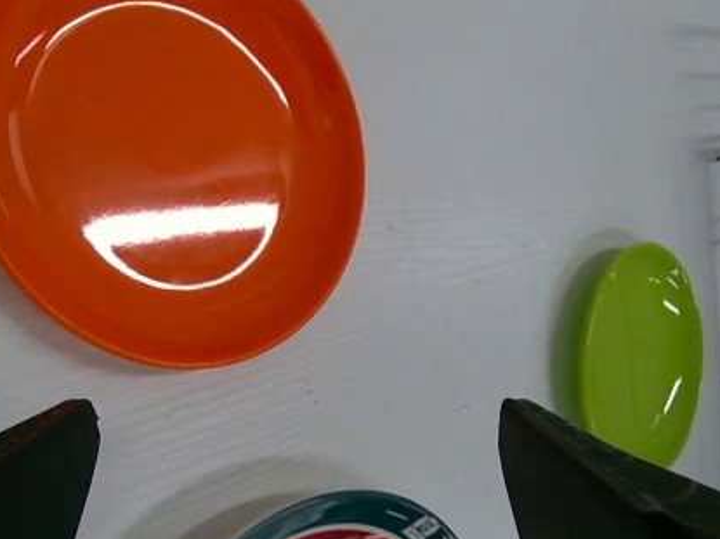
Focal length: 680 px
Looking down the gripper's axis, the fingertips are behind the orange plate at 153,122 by 125 mm.
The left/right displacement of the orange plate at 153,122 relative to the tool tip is 51 mm to the left.
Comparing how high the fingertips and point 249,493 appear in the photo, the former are higher.
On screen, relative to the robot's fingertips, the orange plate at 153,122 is higher.
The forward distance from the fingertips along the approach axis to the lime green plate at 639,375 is 177 mm.
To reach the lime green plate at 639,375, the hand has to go right.
